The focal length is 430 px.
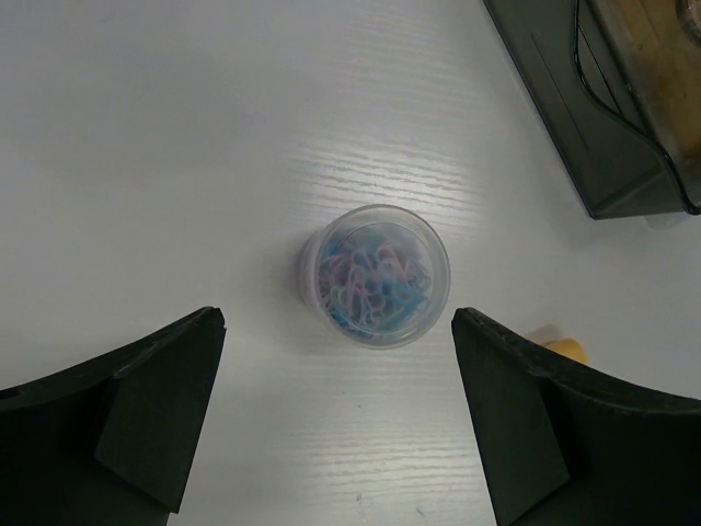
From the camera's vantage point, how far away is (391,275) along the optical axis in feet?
0.57

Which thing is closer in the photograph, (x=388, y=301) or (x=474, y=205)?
(x=388, y=301)

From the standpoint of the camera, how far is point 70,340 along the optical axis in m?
0.19

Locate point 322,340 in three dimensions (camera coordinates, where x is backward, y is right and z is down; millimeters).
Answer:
(-219, -16, 36)

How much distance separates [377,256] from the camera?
174mm

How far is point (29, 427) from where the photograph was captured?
63mm

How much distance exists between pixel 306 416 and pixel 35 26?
22.1cm

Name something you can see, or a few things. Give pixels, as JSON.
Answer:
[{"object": "clear glossy plastic tub", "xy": [375, 276]}]

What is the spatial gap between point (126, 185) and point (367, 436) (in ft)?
0.56

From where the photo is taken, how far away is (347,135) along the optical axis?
0.732 ft

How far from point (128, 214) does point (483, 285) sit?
0.609 feet

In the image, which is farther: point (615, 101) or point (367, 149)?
point (615, 101)

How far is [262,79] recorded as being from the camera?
0.702ft

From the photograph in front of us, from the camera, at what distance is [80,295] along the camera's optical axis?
194 mm

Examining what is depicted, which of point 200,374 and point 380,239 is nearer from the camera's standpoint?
point 200,374

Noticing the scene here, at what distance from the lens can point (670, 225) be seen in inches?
10.55

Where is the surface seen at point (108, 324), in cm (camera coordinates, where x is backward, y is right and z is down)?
(-19.7, -11.3, 2.6)

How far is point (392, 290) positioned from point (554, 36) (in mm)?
159
